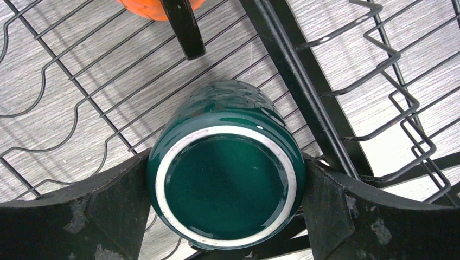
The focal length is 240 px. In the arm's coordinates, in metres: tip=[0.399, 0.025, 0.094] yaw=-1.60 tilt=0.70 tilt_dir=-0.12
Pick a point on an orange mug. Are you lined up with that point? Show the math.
Orange mug: pixel (186, 28)
Going straight down, the gripper lands at: (226, 157)
Offset right in the image: about -0.023 m
Offset up in the image: about 0.074 m
Image right, in the arm's axes = (cos(yaw), sin(yaw)) = (cos(-1.60), sin(-1.60)) = (-0.029, -1.000)
Image up, in the arm's axes = (-sin(yaw), cos(yaw)) = (1.000, -0.029)
Move = offset right * image right + offset up * image up = -0.023 * (-0.029, -1.000) + 0.074 * (1.000, -0.029) = (0.075, 0.021) m
New position = tip + move = (0.399, 0.025) + (0.075, 0.021) = (0.474, 0.046) m
Length of the move = sqrt(0.075^2 + 0.021^2) = 0.078 m
Lined up (within 0.02 m)? 0.078 >= 0.02, so no
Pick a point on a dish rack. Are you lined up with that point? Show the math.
Dish rack: pixel (280, 33)
Going straight down, the gripper lands at: (226, 157)
Offset right in the image: about 0.016 m
Offset up in the image: about 0.063 m
Image right, in the arm's axes = (cos(yaw), sin(yaw)) = (cos(-1.60), sin(-1.60)) = (-0.029, -1.000)
Image up, in the arm's axes = (-sin(yaw), cos(yaw)) = (1.000, -0.029)
Move = offset right * image right + offset up * image up = 0.016 * (-0.029, -1.000) + 0.063 * (1.000, -0.029) = (0.063, -0.018) m
New position = tip + move = (0.399, 0.025) + (0.063, -0.018) = (0.462, 0.007) m
Length of the move = sqrt(0.063^2 + (-0.018)^2) = 0.066 m
Lined up (within 0.02 m)? 0.066 >= 0.02, so no
